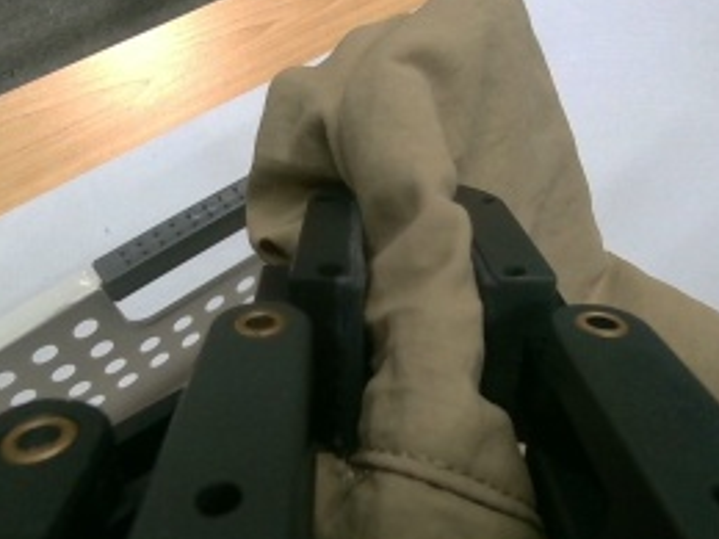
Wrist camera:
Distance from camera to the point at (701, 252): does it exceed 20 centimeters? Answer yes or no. yes
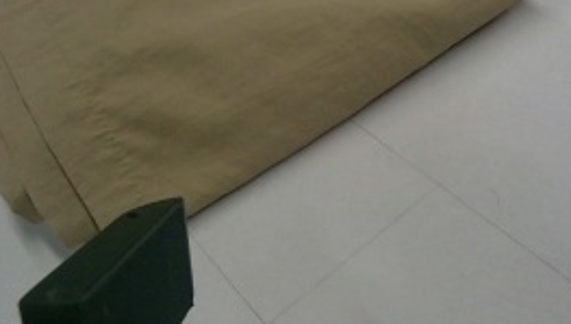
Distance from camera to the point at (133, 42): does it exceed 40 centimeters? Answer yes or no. no
